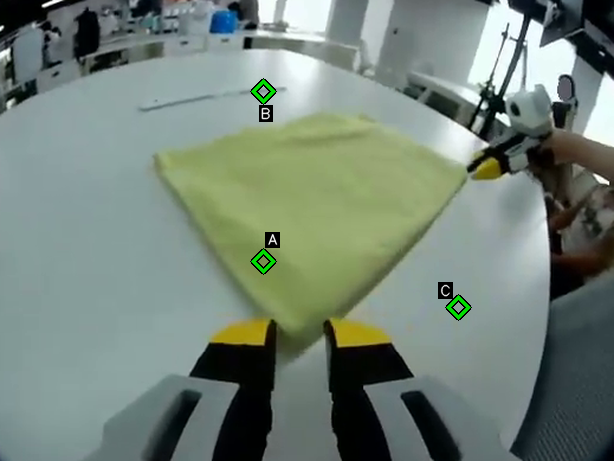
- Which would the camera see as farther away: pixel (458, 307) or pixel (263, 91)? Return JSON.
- {"result": "pixel (263, 91)"}
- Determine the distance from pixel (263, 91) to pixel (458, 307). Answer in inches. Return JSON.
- {"result_in": 18.4}
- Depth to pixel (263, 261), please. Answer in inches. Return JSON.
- {"result_in": 6.3}
